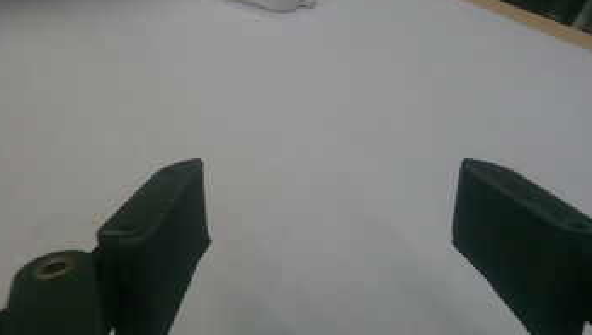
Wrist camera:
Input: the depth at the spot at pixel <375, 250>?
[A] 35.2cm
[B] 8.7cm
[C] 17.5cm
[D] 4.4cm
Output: C
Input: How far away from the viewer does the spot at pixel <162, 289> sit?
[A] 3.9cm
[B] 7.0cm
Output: B
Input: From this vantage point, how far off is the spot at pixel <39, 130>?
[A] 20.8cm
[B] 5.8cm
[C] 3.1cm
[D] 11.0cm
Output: A
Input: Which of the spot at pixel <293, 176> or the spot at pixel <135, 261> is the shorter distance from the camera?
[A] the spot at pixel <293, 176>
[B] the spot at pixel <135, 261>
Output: B
